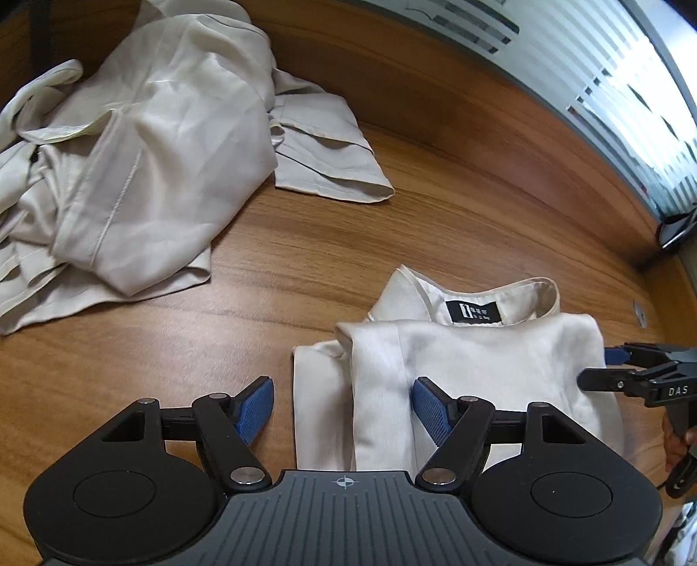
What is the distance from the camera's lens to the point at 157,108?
0.164 meters

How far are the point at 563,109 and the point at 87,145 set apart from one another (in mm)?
499

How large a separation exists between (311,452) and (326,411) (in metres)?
0.023

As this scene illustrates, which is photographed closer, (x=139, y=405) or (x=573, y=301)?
(x=139, y=405)

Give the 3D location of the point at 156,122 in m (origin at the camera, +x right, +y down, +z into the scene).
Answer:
(-0.122, -0.114, 0.161)

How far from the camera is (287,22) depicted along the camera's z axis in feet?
0.749

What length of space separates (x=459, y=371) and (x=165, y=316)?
16.3 centimetres

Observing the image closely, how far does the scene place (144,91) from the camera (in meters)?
0.172

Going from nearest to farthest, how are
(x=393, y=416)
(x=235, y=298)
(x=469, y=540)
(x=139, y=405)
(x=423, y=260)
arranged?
1. (x=469, y=540)
2. (x=139, y=405)
3. (x=393, y=416)
4. (x=235, y=298)
5. (x=423, y=260)

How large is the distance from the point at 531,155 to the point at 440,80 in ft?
0.571

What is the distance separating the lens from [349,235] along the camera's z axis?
233 mm

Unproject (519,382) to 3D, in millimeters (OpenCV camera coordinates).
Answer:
(103, 49, 169)

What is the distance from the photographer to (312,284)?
0.664 ft

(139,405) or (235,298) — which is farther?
(235,298)

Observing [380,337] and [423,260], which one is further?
[423,260]

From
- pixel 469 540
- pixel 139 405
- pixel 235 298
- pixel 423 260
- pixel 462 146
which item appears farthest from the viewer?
pixel 462 146

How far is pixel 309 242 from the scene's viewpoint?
0.711 feet

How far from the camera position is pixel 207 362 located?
15.6cm

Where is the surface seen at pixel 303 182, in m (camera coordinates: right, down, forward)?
(-0.032, -0.088, 0.235)

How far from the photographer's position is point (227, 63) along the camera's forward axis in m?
0.198

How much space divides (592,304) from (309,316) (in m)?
0.379

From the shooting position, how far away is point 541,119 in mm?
314

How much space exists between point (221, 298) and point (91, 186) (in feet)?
0.330
